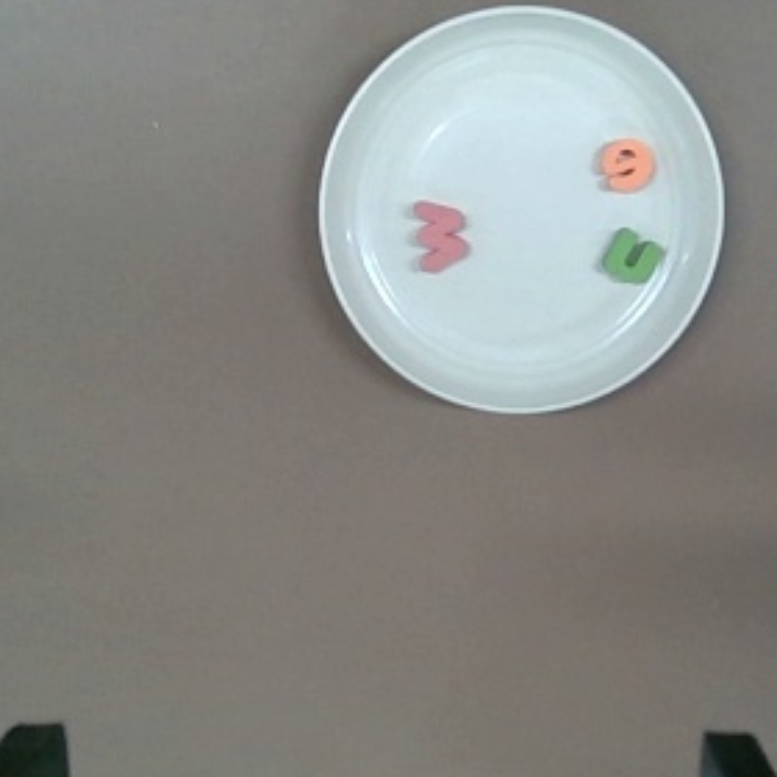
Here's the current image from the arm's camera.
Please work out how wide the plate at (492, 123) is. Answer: 19.8 centimetres
